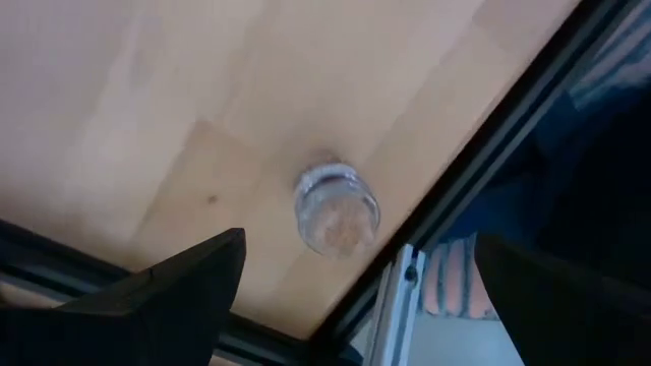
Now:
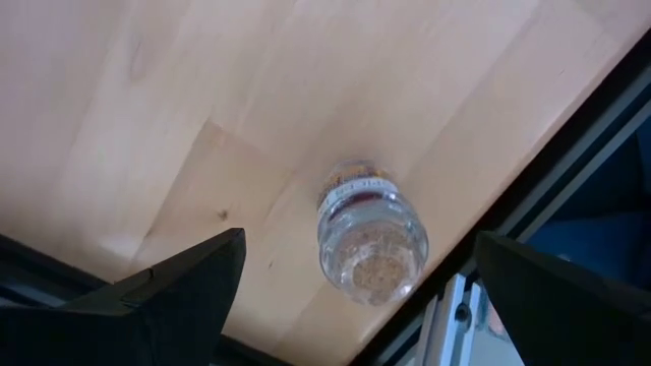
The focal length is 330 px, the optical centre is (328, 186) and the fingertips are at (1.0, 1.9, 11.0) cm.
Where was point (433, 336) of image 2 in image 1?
[387, 299]
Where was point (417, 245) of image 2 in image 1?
[371, 213]
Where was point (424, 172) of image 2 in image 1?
[377, 160]
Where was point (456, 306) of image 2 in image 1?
[405, 270]
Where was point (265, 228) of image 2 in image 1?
[250, 208]
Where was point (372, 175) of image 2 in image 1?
[337, 162]
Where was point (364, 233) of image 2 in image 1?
[333, 205]
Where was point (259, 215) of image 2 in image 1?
[244, 197]
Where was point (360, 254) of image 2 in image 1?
[329, 221]
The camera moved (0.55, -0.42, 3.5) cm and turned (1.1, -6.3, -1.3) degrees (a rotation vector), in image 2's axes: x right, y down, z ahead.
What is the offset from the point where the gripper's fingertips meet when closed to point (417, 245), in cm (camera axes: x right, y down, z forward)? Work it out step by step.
In image 1: (371, 213)
Lens distortion: small
With the camera's turn undone = (371, 213) rotated by (-1.1, 6.3, 1.3) degrees = (408, 221)
Disparity in y = 221 − 245 = -24 px
Pixels from centre = 221 − 186 = 35 px
Depth = (focal length × move down − pixels from centre × move ahead) ÷ disparity = (330 × (-0.42) − 35 × 3.5) ÷ (-24) = (-138.6 − 122.5) ÷ (-24) = -261.1 ÷ (-24) = 10.9 cm
Right of the camera = (x − centre x) × depth ÷ focal length = (417 − 328) × 10.9 ÷ 330 = 2.9 cm
Down from the camera = (y − centre y) × depth ÷ focal length = (245 − 186) × 10.9 ÷ 330 = 1.9 cm
Offset = (right, down, depth) − fingertips = (2.9, 1.9, 10.9) − (1.0, 1.9, 11.0) = (1.9, 0.0, -0.1) cm
Would the fingertips close on that exact spot? yes
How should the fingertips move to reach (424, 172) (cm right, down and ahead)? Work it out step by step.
In image 1: (377, 160)
Lens distortion: small
With the camera's turn undone = (377, 160) rotated by (-1.1, 6.3, 1.3) degrees = (415, 167)
Disparity in x = 415 − 424 = -9 px, too small to triangulate
Estimated depth ≈ 16.2 cm
Right of the camera = (x − centre x) × depth ÷ focal length = (424 − 328) × 16.2 ÷ 330 = 4.7 cm
Down from the camera = (y − centre y) × depth ÷ focal length = (172 − 186) × 16.2 ÷ 330 = -0.7 cm
Offset = (right, down, depth) − fingertips = (4.7, -0.7, 16.2) − (1.0, 1.9, 11.0) = (3.7, -2.6, 5.2) cm
Would the fingertips close on that exact spot? no
